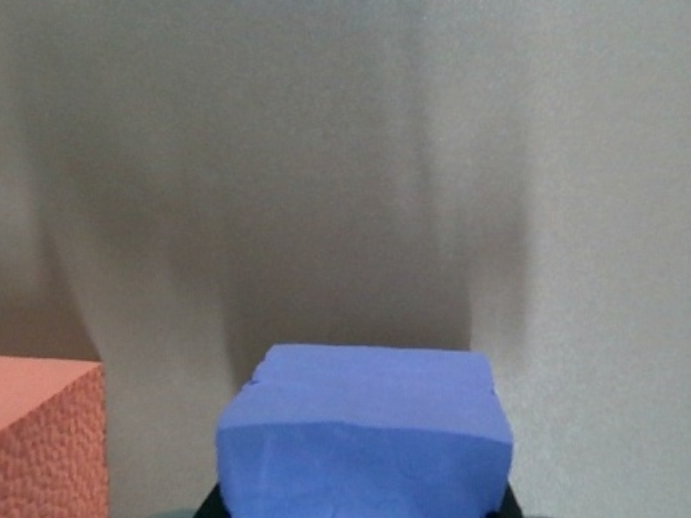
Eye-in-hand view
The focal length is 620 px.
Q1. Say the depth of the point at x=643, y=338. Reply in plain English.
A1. 7.1 inches from the camera.

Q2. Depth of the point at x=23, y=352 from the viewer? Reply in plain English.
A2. It's roughly 7.8 inches from the lens.

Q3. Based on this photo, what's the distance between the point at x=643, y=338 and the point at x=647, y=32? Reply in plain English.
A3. Somewhere around 3.5 inches.

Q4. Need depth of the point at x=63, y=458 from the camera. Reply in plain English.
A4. Estimated at 6.9 inches.

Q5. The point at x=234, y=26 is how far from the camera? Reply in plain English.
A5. It's about 7.0 inches away.

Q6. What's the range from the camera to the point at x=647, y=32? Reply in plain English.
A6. Maybe 6.6 inches.

